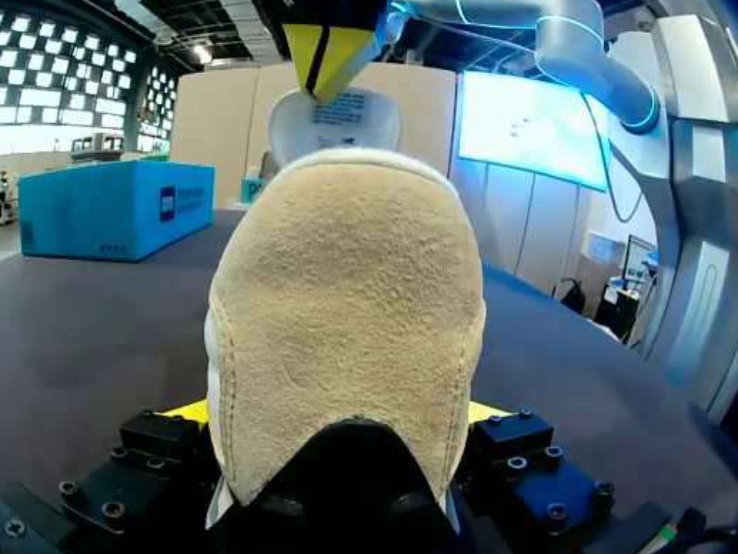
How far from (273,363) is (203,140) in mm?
2782

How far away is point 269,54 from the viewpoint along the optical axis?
425.2cm

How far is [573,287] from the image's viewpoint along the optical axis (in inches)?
87.45

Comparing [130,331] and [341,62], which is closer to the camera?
[341,62]

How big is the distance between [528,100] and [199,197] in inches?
78.74

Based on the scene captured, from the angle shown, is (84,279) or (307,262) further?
(84,279)

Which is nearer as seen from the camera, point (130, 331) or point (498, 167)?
point (130, 331)

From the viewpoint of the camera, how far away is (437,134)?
2009 millimetres

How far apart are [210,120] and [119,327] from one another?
2.63m

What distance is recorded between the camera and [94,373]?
0.12 m

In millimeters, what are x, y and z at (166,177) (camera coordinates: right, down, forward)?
(-314, -160, 378)

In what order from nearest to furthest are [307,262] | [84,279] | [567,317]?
[307,262], [84,279], [567,317]

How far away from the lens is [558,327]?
0.32m

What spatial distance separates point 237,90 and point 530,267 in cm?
296.1

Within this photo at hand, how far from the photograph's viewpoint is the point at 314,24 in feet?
0.32

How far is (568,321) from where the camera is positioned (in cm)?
34.5

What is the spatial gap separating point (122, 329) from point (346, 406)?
0.744 feet

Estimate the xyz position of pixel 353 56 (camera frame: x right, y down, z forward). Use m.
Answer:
(-0.004, -0.097, 0.106)

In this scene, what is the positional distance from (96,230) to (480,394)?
1.606 feet

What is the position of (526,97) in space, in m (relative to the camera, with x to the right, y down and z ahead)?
(1.068, -1.171, 1.540)

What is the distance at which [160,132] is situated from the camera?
14.878ft

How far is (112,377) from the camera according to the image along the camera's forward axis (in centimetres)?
12.7

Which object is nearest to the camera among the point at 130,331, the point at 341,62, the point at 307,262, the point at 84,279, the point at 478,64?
the point at 307,262
